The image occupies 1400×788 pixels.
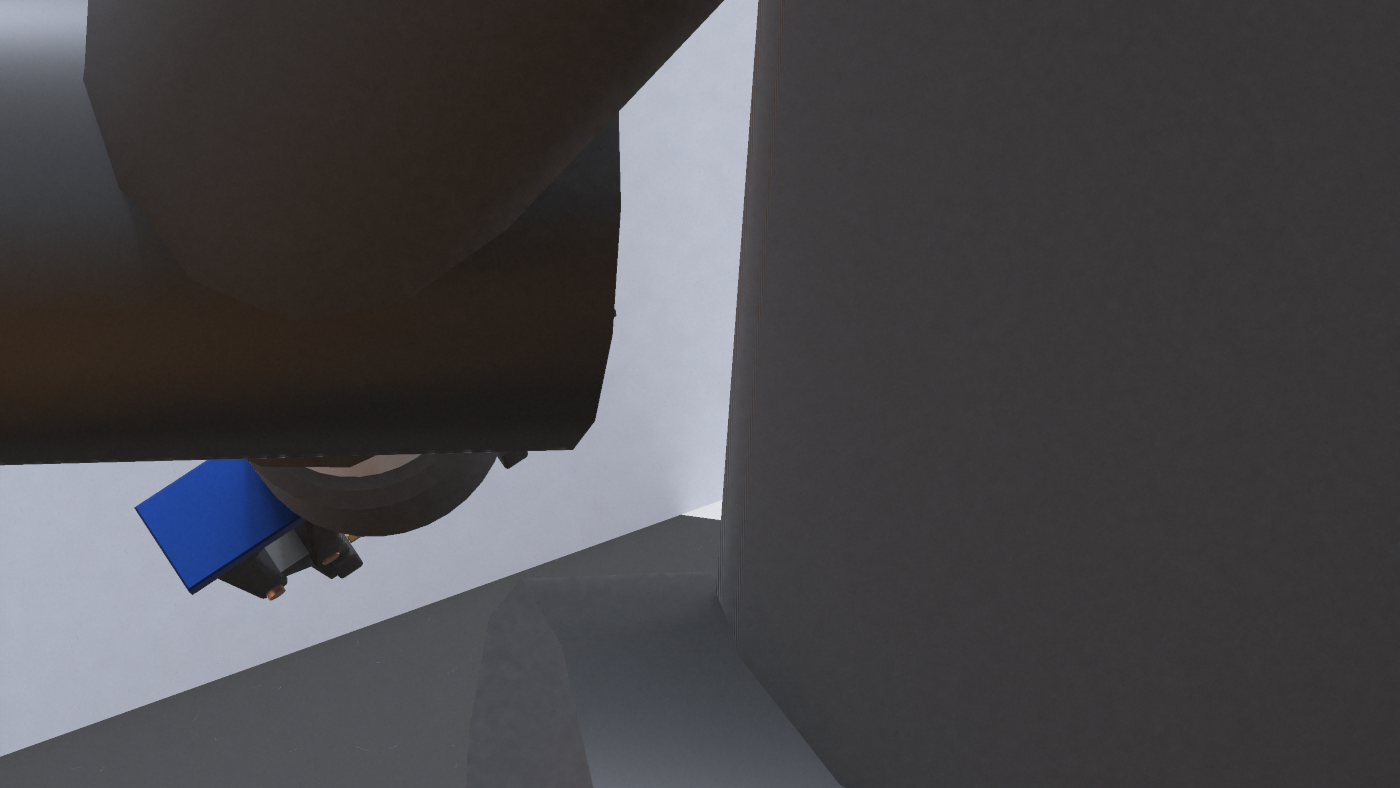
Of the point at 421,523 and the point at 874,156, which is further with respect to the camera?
the point at 421,523

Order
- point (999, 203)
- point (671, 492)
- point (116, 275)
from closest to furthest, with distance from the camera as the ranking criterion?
point (999, 203) → point (116, 275) → point (671, 492)

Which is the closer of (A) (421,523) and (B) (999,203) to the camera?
(B) (999,203)

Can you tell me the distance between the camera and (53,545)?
12.312 feet

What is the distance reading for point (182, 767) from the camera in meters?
3.693

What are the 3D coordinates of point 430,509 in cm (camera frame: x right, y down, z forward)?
(-5.7, 2.4, 62.4)

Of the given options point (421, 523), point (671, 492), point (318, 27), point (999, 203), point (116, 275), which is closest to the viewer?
point (999, 203)

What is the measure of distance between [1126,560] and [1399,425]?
22 millimetres

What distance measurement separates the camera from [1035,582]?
220 mm

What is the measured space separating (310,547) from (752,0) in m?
4.412

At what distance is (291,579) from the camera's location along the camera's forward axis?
13.677 ft

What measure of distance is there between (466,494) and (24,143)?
0.744 feet

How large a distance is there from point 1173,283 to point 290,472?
411 mm

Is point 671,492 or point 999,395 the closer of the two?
point 999,395

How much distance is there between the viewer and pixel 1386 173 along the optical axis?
207mm

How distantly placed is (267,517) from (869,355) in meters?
0.432

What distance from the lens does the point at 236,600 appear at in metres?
4.072

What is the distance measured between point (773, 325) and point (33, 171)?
0.696 ft

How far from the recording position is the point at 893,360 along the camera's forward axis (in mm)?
222

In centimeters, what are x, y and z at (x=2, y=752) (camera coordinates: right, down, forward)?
(-87.5, 45.0, 372.1)

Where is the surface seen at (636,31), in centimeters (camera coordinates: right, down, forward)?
(-0.7, -4.2, 34.8)

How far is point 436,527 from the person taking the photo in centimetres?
444.8

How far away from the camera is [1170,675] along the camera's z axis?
221mm
